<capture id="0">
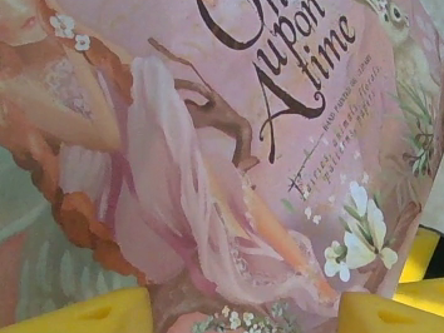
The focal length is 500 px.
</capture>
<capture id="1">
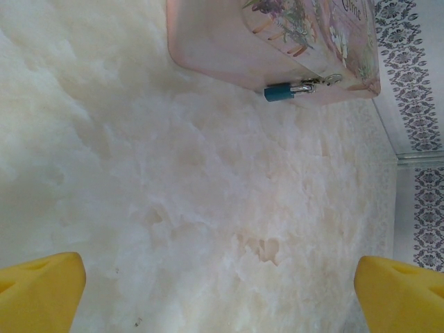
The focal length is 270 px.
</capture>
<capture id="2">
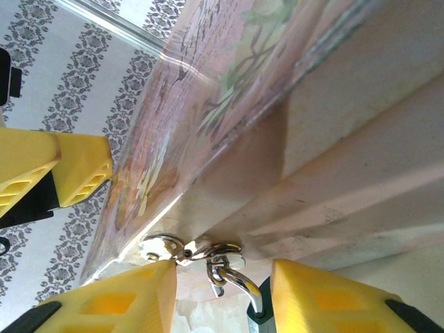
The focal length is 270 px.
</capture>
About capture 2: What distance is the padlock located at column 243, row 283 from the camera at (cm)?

10.0

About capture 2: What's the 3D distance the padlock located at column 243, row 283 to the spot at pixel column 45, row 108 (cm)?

75.4

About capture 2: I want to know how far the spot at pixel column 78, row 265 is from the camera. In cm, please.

71.0

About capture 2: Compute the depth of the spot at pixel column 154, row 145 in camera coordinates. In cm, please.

11.7

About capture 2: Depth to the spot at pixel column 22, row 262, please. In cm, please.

65.7

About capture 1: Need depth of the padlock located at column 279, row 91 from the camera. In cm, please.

26.0

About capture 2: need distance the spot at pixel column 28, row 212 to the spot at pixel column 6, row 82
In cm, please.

9.7

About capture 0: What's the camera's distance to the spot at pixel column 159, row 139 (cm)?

11.9

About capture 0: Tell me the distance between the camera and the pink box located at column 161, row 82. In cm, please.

12.3

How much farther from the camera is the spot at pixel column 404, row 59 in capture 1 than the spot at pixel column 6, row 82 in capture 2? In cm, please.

36.5

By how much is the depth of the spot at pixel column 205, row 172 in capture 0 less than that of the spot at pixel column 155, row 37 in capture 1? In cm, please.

6.7

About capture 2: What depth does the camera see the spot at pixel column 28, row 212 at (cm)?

19.3

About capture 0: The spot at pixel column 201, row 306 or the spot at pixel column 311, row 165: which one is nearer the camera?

spot at pixel column 201, row 306

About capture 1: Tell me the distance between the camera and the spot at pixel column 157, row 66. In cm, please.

19.4

